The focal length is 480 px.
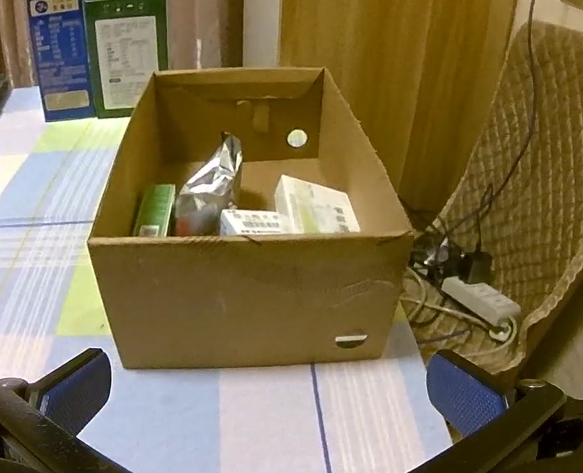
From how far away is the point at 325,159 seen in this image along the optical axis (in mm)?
580

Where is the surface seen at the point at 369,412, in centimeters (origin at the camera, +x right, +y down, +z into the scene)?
(5.9, 13.0, 33.8)

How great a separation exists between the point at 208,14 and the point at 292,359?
142.4cm

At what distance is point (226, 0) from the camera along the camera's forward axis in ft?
4.82

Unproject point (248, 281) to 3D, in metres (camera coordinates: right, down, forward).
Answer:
(-0.028, 0.029, 0.310)

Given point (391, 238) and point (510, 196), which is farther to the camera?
point (510, 196)

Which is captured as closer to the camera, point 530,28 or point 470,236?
point 530,28

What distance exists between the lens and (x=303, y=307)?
329 mm

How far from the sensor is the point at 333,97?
1.677 ft

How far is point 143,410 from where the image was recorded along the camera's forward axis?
32.8cm

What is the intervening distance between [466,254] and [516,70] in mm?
369

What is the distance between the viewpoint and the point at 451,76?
942 mm

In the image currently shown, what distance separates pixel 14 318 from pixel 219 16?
4.512 feet

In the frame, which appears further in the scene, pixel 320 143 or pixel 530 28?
pixel 530 28

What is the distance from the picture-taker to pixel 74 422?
0.10 meters

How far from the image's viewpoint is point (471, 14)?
0.86 m

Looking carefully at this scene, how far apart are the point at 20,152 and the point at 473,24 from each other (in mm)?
866

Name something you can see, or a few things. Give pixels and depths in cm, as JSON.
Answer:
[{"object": "cardboard box", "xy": [252, 295], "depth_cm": 31.8}]
